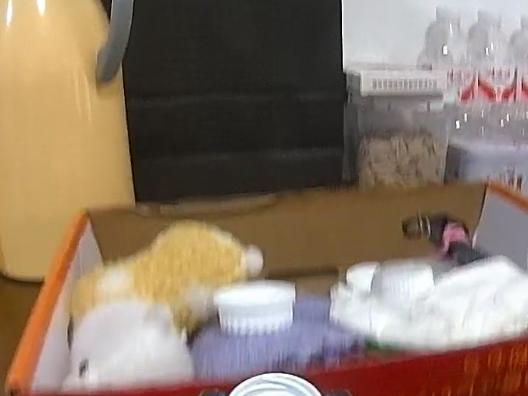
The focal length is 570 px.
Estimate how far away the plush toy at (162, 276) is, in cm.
31.2
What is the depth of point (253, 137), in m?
0.583
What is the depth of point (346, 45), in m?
0.670
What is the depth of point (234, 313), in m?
0.279
